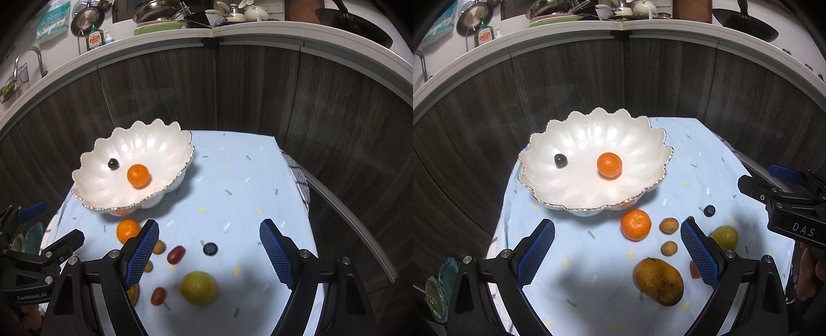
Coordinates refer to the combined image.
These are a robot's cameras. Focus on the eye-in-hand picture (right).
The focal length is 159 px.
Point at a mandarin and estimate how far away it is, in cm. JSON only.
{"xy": [609, 165], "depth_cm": 27.6}
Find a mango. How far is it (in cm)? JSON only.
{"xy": [659, 281], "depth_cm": 15.2}
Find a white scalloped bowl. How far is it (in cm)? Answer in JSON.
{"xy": [557, 178], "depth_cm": 30.2}
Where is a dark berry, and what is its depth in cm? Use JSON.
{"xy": [560, 160], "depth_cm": 31.1}
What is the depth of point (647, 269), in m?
0.164
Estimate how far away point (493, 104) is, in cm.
31.3
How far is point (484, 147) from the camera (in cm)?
35.4
